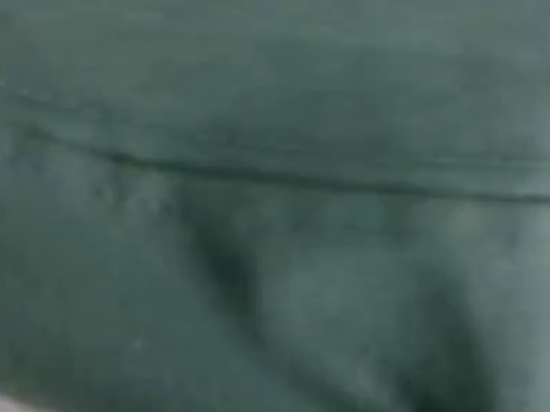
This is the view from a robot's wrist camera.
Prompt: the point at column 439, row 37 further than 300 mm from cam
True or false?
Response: False.

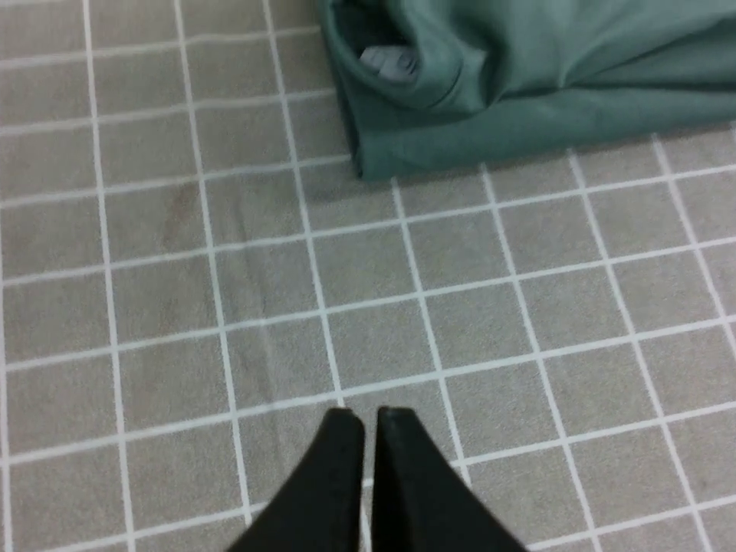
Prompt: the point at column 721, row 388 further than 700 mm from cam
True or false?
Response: False.

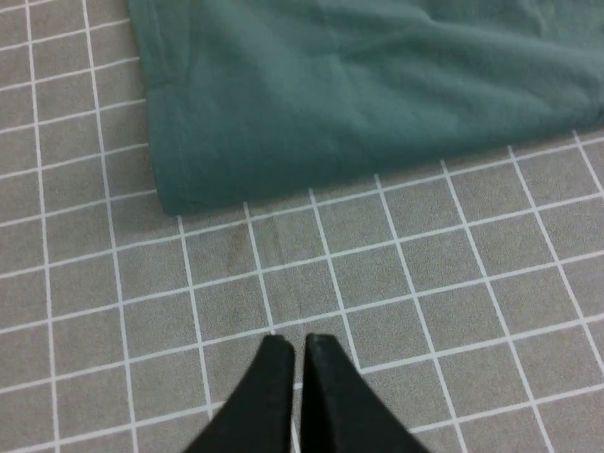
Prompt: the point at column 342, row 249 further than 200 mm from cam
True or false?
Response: True.

